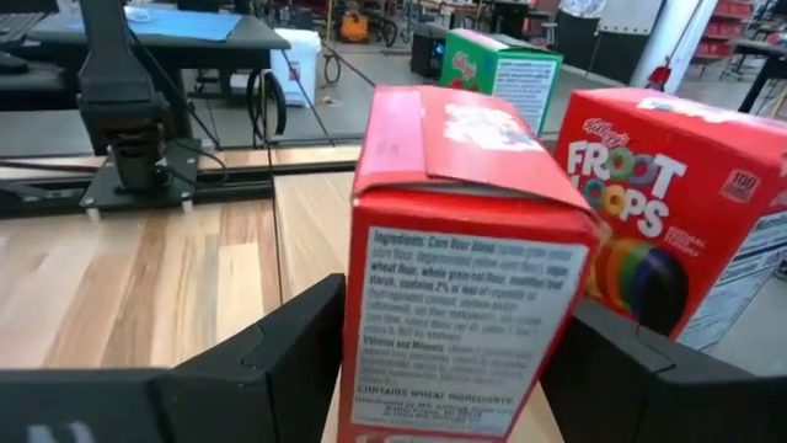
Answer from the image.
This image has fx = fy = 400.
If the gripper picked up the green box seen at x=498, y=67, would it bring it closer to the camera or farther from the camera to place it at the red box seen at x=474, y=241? closer
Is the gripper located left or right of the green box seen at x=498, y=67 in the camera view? left
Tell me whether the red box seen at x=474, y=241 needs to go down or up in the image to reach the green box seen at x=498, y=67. up
